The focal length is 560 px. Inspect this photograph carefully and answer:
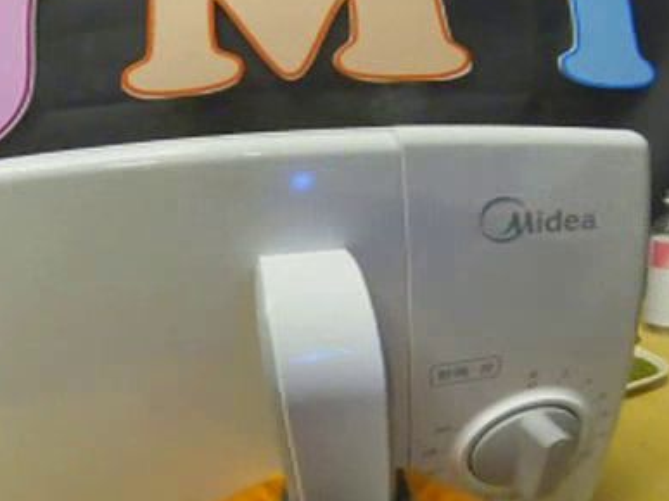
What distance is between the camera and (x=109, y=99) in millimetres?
508

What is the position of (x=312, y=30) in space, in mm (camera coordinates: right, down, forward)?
(-24, -257, 524)

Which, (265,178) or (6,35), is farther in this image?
(6,35)

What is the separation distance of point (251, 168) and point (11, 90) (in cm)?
50.9

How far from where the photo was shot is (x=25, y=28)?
47.1 cm

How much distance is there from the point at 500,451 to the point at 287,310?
0.085 meters

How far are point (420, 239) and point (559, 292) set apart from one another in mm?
44

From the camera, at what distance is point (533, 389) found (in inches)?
5.78

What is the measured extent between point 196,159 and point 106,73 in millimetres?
465

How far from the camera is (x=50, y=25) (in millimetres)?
477

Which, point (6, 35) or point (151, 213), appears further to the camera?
point (6, 35)

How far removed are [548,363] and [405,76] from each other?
46.3 cm

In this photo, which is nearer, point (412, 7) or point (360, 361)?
point (360, 361)

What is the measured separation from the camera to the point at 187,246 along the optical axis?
126 mm

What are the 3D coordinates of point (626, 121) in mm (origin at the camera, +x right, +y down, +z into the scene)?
(352, -183, 588)

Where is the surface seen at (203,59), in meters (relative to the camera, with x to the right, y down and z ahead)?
(-0.132, -0.219, 0.514)

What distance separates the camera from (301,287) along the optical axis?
0.384ft

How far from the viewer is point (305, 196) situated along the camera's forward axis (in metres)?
0.127

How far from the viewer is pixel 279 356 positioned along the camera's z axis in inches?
4.23

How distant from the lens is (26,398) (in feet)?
0.429

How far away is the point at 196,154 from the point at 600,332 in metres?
0.124
